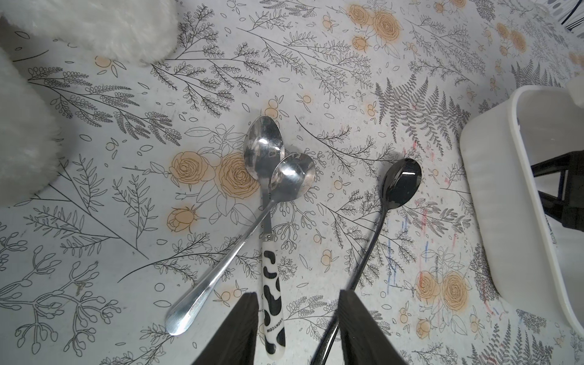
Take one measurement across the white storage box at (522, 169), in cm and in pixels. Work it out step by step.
Actual size ≈ 22.3 cm
Opposite edges: (522, 87), (522, 309)
Apparent size = 309 - 87 = 222 px
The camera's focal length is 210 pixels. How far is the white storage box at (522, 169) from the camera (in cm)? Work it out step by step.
Depth = focal length × actual size / apparent size = 210 × 22.3 / 222 = 21.1 cm
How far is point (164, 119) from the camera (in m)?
0.17
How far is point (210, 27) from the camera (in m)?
0.20
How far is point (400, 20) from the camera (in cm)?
27.6
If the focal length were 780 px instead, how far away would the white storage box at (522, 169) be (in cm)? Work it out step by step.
Depth = focal length × actual size / apparent size = 780 × 22.3 / 222 = 78.4 cm
